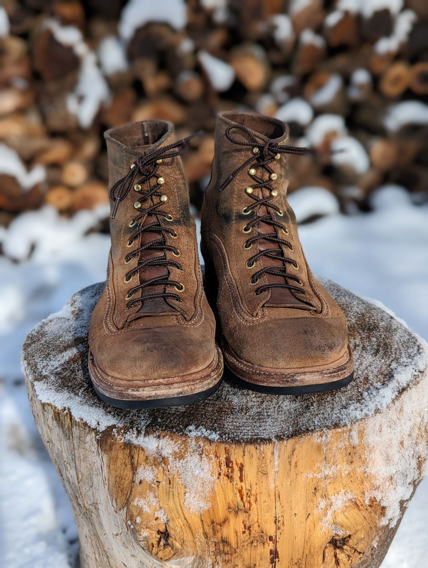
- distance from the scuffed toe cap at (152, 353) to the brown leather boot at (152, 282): 8.4 cm
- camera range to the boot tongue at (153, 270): 64.5 cm
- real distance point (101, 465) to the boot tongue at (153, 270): 17.5 cm
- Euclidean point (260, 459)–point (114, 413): 12.6 cm
